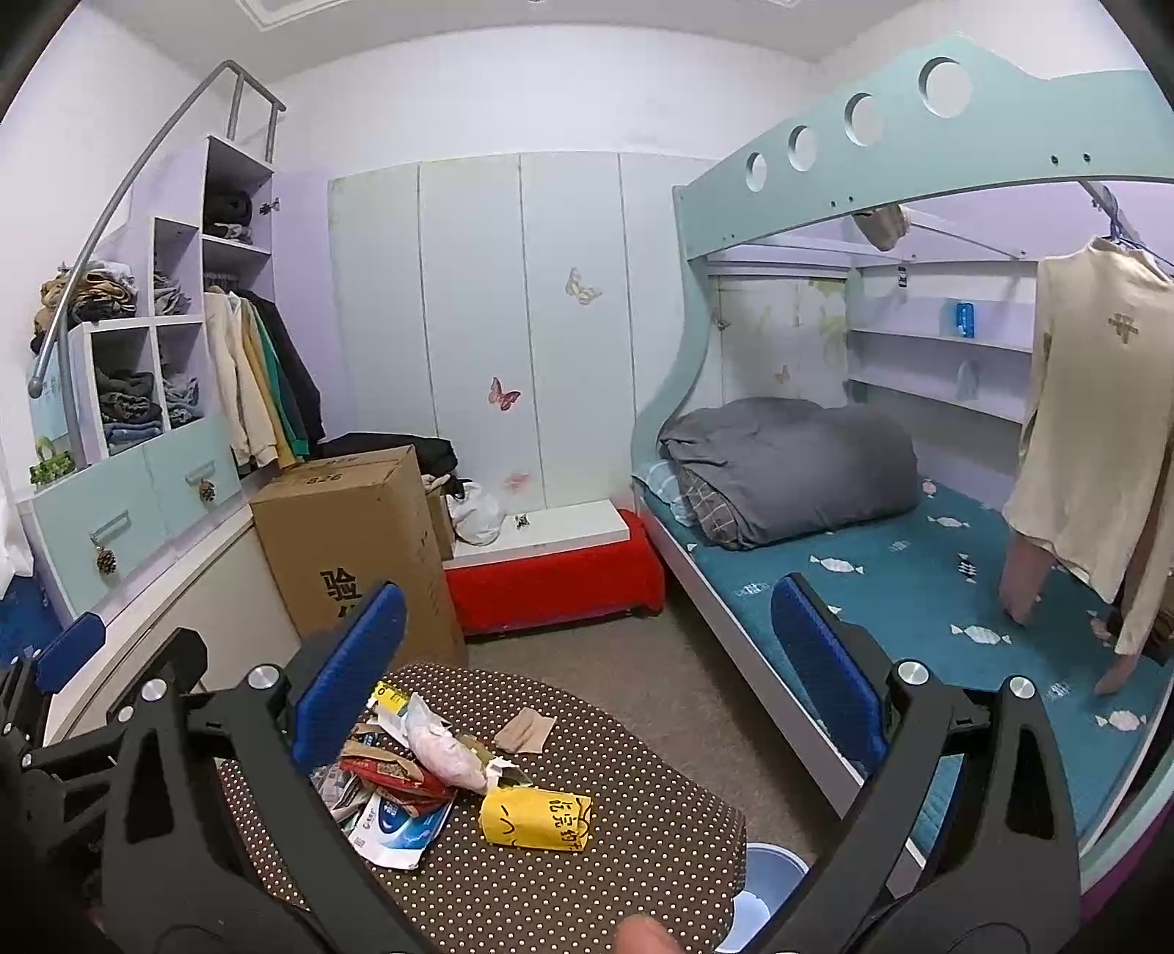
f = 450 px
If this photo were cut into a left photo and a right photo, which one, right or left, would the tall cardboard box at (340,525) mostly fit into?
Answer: left
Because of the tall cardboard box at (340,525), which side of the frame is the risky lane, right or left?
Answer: left
